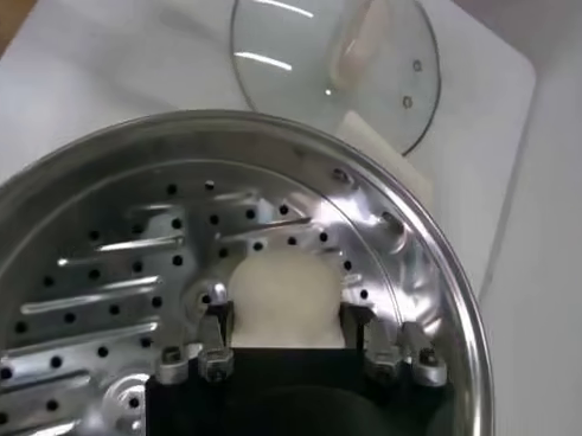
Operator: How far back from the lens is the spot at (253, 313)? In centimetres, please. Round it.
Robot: 23 centimetres
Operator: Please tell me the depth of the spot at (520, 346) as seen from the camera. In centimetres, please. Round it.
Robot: 44 centimetres
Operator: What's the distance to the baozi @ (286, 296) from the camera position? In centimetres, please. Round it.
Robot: 23 centimetres
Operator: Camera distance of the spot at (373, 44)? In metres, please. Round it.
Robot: 0.43 metres
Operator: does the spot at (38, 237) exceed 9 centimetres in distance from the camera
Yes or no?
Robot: yes
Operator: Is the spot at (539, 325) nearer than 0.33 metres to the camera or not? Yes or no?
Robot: no
